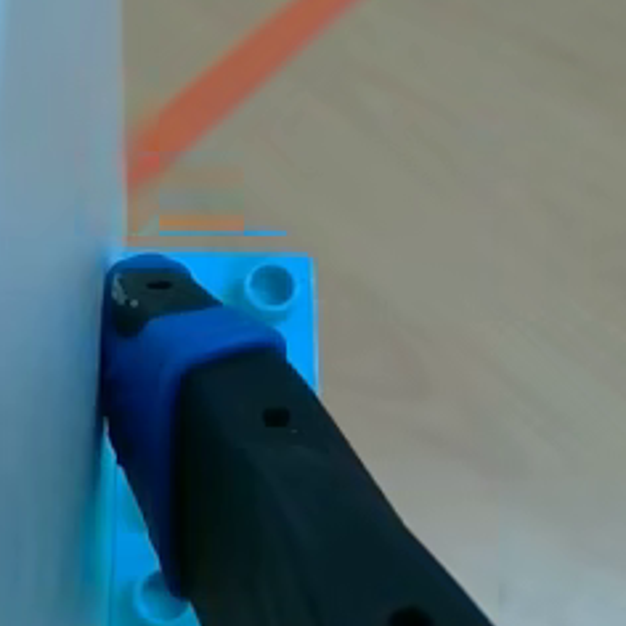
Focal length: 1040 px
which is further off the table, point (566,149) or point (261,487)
Point (261,487) is higher.
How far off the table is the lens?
It's 28.1 cm up.
